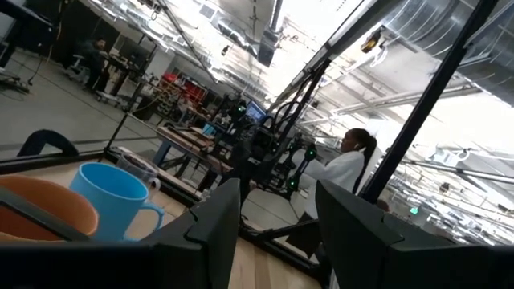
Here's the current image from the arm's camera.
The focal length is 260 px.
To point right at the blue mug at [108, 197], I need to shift eighteen centimetres left and ten centimetres down.
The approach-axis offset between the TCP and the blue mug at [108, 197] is sixteen centimetres.
